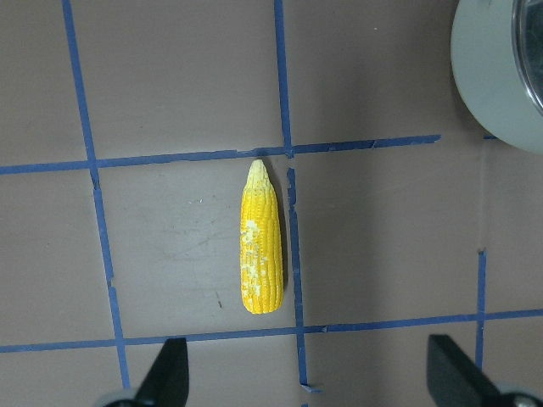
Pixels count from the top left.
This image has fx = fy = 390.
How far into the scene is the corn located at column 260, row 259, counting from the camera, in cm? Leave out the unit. 46.5
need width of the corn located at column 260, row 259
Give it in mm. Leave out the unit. 48
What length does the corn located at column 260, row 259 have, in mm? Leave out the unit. 187
